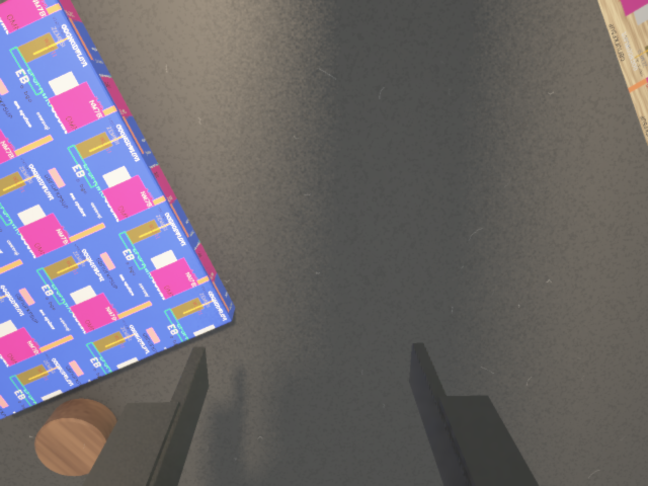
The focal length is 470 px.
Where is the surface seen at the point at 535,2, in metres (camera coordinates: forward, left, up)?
(0.259, -0.117, 0.133)

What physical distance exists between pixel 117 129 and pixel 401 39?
160mm

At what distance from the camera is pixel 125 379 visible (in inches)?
12.15

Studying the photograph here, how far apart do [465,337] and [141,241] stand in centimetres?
21.6

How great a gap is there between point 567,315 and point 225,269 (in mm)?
231

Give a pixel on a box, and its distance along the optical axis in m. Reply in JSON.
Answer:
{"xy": [84, 220], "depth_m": 0.255}

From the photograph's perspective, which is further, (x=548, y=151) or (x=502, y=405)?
(x=502, y=405)

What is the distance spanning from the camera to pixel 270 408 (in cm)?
32.3

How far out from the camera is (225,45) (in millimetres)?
254

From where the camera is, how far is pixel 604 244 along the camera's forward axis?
305 millimetres

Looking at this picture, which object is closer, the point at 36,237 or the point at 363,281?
the point at 36,237

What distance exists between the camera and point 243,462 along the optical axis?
0.334m

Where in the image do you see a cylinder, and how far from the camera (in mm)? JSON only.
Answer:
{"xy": [74, 436], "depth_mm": 292}

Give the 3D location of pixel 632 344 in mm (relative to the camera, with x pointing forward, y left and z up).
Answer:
(329, -217, -72)

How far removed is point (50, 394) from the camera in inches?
11.19

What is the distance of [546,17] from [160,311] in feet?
0.906

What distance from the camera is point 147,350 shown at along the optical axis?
28.0 centimetres

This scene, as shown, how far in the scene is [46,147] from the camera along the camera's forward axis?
243 mm

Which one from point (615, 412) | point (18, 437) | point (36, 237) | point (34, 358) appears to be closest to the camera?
point (36, 237)
